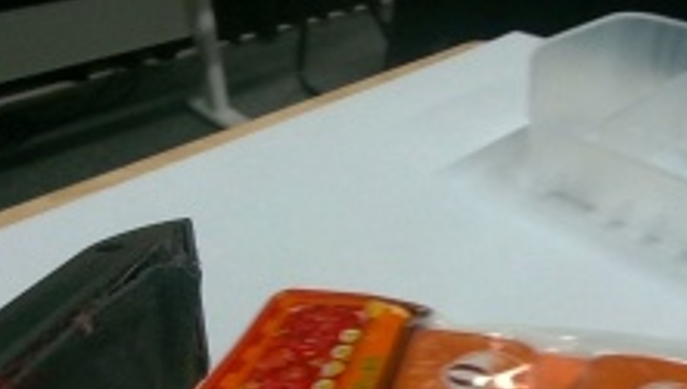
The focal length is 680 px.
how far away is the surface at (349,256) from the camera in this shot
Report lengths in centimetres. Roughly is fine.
In this image, the depth of the surface at (349,256) is roughly 40 centimetres.
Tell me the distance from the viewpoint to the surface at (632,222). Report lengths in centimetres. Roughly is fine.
The surface at (632,222) appears at a camera distance of 40 centimetres.
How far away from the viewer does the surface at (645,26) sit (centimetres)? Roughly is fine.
From the viewpoint of this photo, the surface at (645,26) is 48 centimetres away.
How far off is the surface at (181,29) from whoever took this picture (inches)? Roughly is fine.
Looking through the camera, the surface at (181,29) is about 76 inches away.
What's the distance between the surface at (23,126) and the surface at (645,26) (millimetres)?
The estimated distance from the surface at (645,26) to the surface at (23,126) is 1966 millimetres.
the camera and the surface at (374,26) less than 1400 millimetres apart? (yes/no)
No
